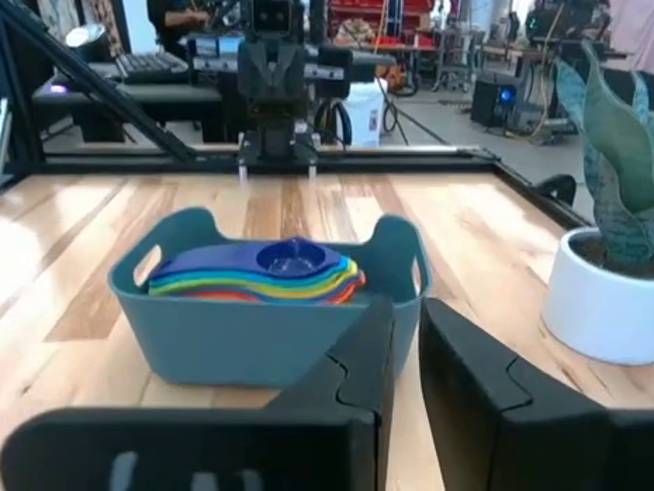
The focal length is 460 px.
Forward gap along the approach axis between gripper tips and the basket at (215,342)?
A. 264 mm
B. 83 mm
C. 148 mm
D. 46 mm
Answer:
C
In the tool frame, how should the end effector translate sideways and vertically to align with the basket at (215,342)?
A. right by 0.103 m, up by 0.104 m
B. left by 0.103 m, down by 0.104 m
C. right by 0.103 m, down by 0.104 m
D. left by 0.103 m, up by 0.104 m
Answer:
B
